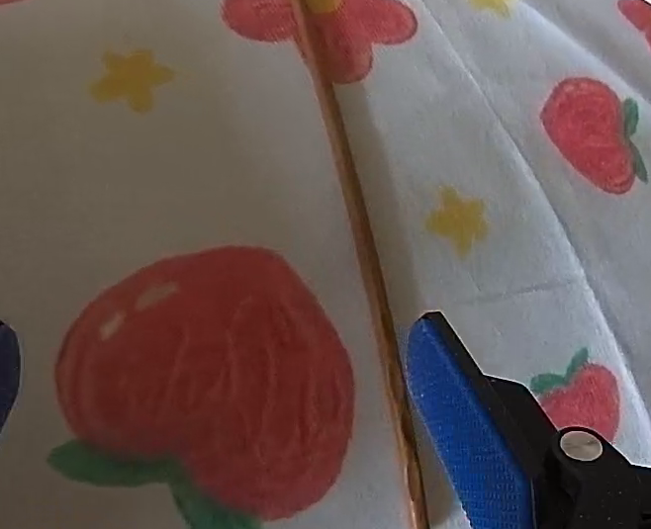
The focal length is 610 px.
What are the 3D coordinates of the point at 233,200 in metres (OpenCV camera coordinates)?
(-0.026, -0.019, 0.174)

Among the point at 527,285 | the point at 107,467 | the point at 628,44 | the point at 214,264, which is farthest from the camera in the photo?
the point at 628,44

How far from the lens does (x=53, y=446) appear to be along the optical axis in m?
0.142

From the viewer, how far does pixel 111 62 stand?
0.178 meters

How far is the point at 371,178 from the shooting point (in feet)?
0.612

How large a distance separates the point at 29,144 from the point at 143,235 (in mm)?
46

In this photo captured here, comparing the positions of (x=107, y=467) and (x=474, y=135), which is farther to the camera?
(x=474, y=135)

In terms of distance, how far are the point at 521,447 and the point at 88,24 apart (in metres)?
0.179

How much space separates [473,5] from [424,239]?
10.4cm

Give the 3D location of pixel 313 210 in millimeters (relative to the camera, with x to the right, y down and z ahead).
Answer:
(-4, -16, 179)

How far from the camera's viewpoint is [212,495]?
14.9 cm

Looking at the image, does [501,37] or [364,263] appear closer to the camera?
[364,263]

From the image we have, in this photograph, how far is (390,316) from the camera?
0.573 ft

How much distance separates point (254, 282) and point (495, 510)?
0.329 feet

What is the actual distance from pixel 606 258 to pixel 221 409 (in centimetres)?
13.8

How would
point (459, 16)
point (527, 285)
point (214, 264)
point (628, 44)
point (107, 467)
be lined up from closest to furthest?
point (107, 467)
point (214, 264)
point (527, 285)
point (459, 16)
point (628, 44)

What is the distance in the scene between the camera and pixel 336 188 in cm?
18.3

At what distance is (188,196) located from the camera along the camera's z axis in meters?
0.171

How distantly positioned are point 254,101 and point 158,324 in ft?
0.250

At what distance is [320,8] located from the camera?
0.668ft

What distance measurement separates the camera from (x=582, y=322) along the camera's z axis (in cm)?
18.9

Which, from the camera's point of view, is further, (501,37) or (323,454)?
(501,37)

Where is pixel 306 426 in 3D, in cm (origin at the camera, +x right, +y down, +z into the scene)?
(-0.4, 4.4, 16.0)
